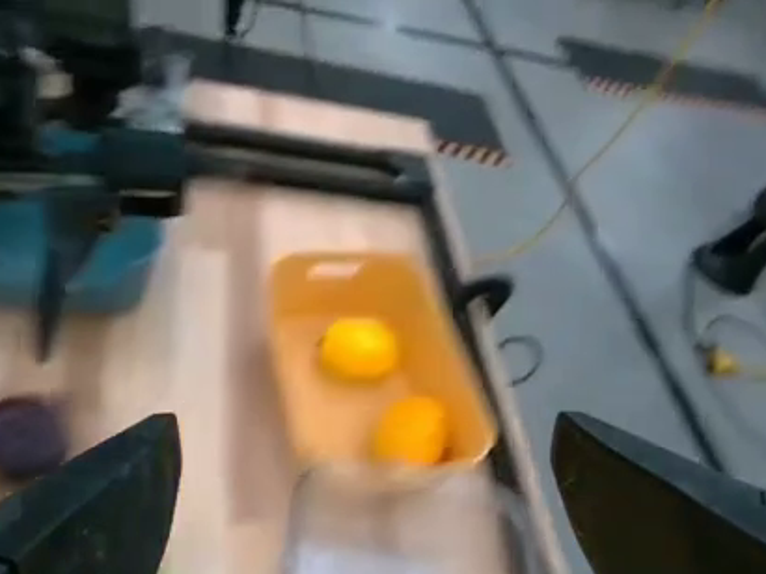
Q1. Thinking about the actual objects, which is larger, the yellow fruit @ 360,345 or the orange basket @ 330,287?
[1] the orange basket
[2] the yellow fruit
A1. 1

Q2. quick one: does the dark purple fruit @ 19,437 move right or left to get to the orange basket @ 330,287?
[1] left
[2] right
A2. 2

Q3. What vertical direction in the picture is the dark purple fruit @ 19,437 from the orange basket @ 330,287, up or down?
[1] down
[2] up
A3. 1

